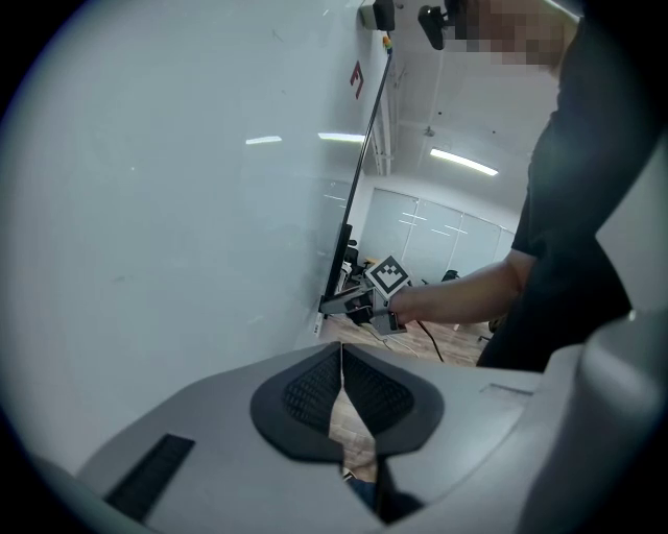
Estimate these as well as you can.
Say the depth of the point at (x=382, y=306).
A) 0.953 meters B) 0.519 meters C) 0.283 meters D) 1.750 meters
C
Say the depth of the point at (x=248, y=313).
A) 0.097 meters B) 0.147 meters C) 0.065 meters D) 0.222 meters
B
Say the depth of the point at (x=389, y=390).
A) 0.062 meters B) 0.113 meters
A
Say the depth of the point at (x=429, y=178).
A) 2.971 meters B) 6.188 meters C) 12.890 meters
A
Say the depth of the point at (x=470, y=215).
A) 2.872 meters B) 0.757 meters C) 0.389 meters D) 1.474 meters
A
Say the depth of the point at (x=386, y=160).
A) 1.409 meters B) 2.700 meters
B
